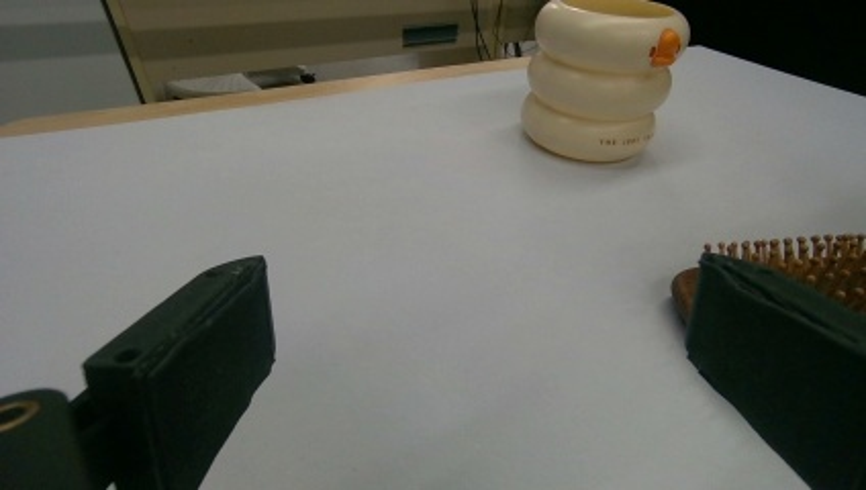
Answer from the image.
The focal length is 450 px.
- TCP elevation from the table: 7.8 cm
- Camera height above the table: 15.5 cm
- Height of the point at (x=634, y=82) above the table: 6.2 cm
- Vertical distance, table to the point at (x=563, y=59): 7.1 cm
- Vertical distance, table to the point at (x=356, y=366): 0.0 cm
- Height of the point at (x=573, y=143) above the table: 1.7 cm
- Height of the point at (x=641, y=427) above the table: 0.0 cm
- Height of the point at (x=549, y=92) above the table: 4.7 cm
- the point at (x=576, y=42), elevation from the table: 8.3 cm
